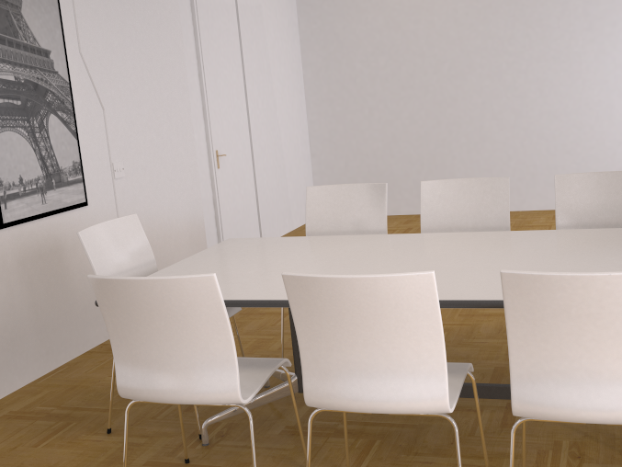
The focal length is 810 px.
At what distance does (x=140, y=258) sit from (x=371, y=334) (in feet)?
6.14

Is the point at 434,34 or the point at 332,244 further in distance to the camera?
the point at 434,34

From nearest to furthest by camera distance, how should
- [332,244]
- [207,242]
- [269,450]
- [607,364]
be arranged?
[607,364] → [269,450] → [332,244] → [207,242]

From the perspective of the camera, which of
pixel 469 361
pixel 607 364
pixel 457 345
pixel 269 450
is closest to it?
pixel 607 364

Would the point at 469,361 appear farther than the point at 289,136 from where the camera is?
No

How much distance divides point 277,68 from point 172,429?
5359 millimetres

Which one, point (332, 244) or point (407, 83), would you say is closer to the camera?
point (332, 244)

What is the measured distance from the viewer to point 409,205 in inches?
353

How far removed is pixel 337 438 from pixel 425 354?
1162 millimetres

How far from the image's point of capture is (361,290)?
238 centimetres

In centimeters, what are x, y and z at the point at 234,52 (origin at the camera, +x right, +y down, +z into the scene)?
(-69, -165, 743)

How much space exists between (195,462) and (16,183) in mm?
2004

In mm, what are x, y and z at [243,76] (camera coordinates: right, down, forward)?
(-625, -1464, 7617)

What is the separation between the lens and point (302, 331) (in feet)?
8.43

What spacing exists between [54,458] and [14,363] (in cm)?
108

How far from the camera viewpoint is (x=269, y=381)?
4.24m

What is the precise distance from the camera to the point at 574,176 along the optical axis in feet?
13.5

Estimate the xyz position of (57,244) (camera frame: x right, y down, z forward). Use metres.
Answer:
(-1.49, 0.06, 4.84)

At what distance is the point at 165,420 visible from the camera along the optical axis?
152 inches

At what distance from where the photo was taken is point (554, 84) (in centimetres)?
817

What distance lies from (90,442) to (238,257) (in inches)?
41.5

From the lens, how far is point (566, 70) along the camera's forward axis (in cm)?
811

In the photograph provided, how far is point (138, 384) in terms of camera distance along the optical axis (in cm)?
283
